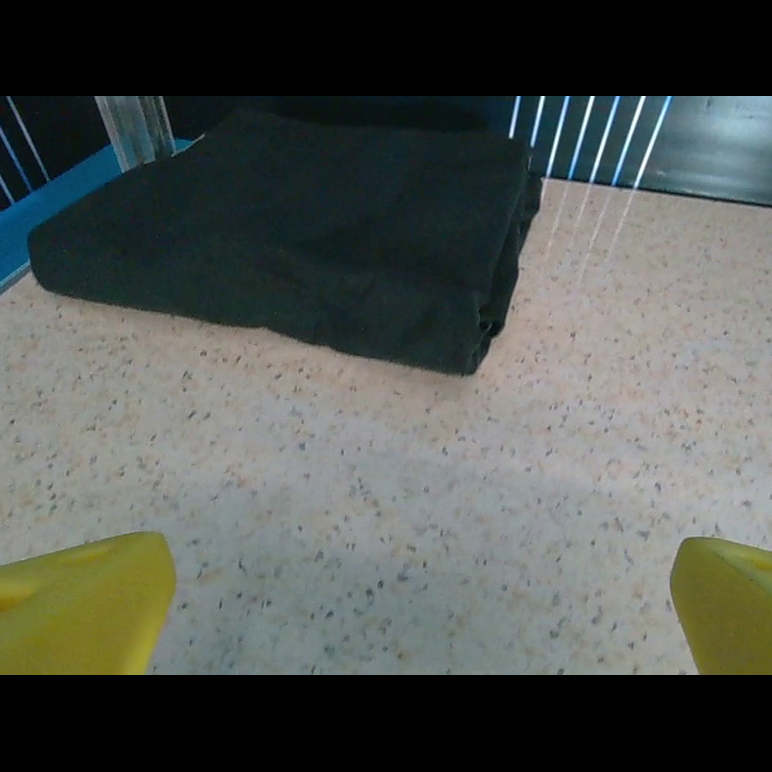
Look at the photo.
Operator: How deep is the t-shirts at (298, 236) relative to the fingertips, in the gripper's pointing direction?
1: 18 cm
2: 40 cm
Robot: 1
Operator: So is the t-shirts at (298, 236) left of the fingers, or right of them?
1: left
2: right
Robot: 1
